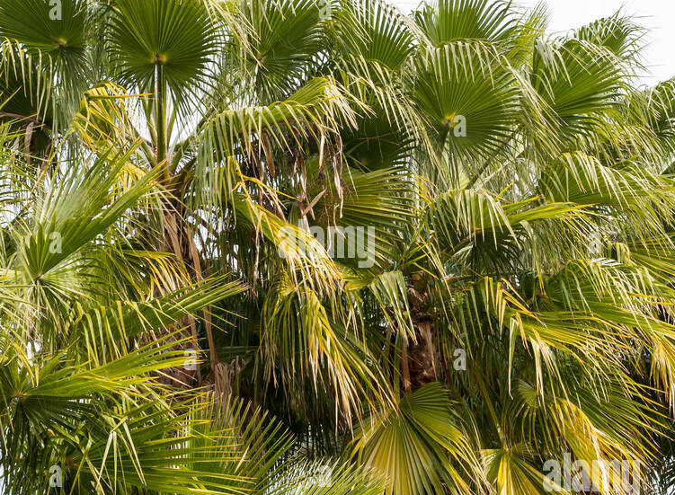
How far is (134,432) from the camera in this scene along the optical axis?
453cm

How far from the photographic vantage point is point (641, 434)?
260 inches

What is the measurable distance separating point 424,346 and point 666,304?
162cm

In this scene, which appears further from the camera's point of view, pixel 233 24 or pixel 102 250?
pixel 233 24

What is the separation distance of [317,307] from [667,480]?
5497 millimetres

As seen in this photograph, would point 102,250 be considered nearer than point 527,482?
Yes

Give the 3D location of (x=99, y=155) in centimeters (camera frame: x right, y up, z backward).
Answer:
(-122, 47, -527)

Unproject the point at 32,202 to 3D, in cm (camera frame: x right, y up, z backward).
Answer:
(-151, 22, -509)

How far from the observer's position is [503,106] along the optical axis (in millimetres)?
6885

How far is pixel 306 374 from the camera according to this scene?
20.8 ft

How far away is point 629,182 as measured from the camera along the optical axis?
277 inches

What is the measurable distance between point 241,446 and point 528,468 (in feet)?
5.79

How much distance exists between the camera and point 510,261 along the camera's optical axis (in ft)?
21.9

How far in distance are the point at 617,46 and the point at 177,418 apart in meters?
6.33

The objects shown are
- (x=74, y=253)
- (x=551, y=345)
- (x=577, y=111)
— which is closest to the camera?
(x=74, y=253)

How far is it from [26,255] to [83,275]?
1.17 ft

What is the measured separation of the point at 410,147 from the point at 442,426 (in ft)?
6.77

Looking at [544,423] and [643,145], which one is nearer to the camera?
[544,423]

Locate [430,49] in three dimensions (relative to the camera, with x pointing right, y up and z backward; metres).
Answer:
(0.62, 1.31, -6.89)

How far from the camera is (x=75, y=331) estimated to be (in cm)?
494

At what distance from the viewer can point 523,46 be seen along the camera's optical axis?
7410 mm

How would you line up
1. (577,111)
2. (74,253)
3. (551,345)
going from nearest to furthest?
(74,253)
(551,345)
(577,111)

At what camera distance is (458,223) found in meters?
6.45
